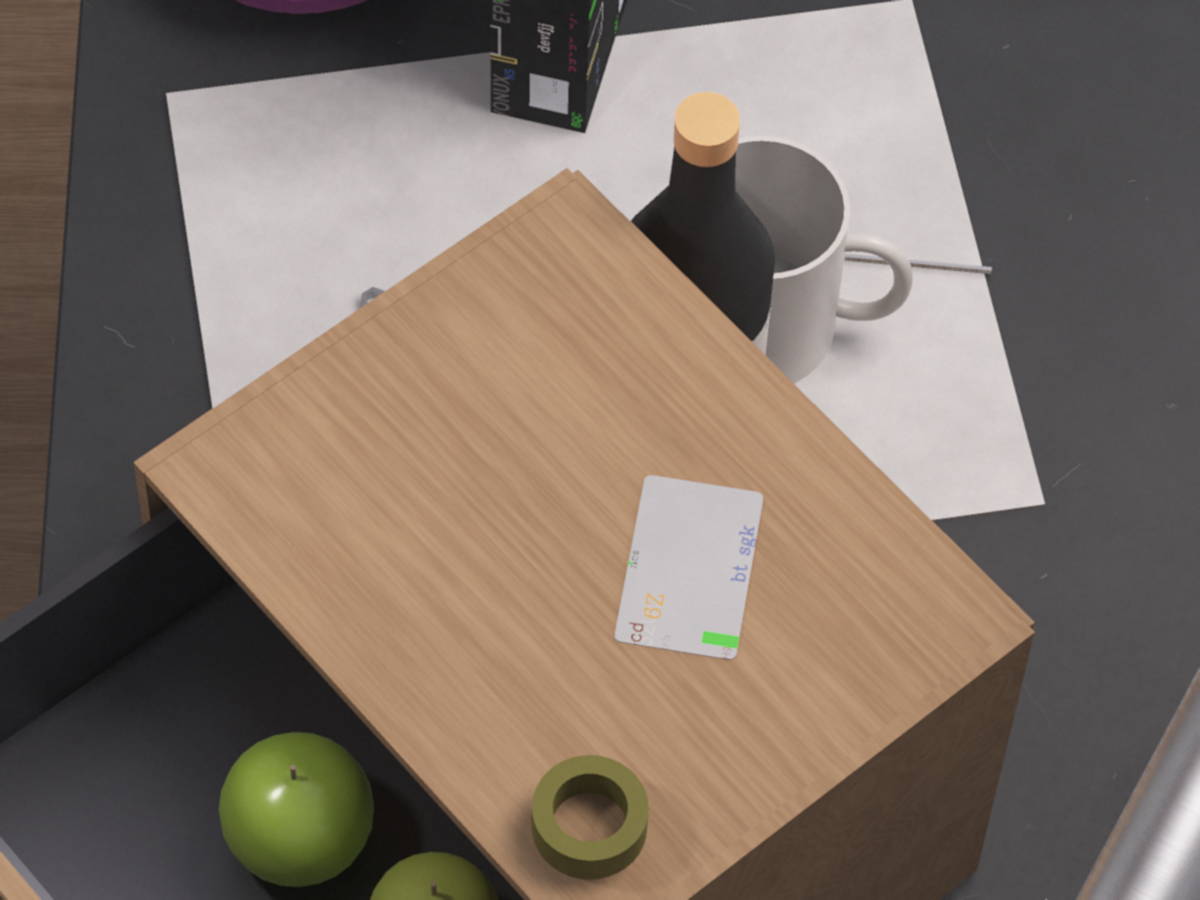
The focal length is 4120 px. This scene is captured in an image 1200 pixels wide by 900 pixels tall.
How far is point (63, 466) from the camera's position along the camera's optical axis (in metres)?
2.13

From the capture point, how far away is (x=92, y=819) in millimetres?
1884

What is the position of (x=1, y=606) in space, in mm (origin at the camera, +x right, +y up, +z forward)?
(-404, -106, 2777)

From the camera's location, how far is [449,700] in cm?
178.9

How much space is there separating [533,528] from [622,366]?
9.5 cm

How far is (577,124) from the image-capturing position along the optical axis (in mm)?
2238

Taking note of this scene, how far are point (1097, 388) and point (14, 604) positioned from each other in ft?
2.97

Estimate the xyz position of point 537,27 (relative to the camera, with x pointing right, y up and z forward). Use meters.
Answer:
(-0.033, 0.223, 2.173)

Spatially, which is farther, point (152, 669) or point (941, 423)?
point (941, 423)

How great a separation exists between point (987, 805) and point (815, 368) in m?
0.31

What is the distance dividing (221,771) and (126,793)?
4.5cm

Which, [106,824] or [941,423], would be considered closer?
[106,824]

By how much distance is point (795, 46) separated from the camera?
2.28m

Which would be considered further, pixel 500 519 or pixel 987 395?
pixel 987 395

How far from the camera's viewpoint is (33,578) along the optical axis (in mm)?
2788

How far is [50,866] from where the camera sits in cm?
187.1

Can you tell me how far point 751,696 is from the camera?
179.3 cm
